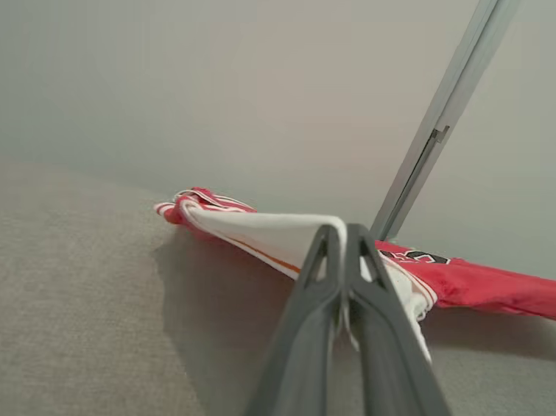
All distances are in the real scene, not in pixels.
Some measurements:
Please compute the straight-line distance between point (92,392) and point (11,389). 3.3 cm
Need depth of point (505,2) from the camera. 54.6 cm
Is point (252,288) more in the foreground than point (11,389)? No
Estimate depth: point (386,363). 6.2 cm
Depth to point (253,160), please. 67.5 cm
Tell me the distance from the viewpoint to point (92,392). 18.9 cm
